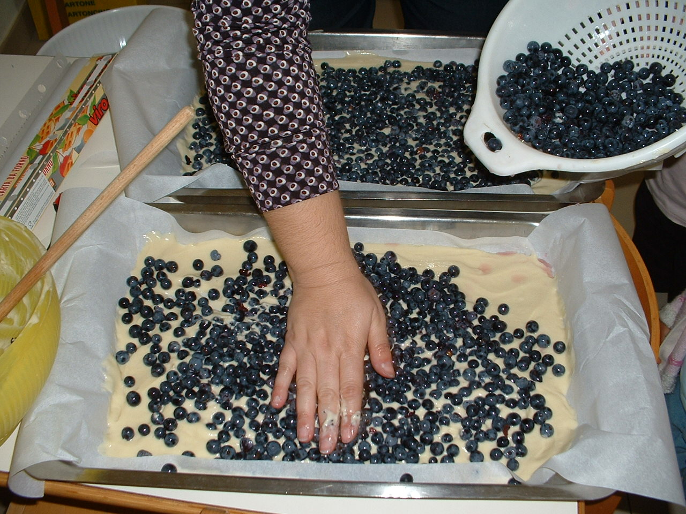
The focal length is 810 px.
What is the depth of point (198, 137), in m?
0.854
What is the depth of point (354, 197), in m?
0.737
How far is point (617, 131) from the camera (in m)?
0.690
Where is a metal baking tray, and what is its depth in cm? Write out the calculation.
Position in the image: (355, 214)
Endpoints: (34, 477), (561, 201)
Apparent span = sqrt((561 - 34)**2 + (477 - 201)**2) = 595 px
True span ~ 53.0 cm
Depth = focal length * true span / apparent span = 810 * 53.0 / 595 = 72.2 cm
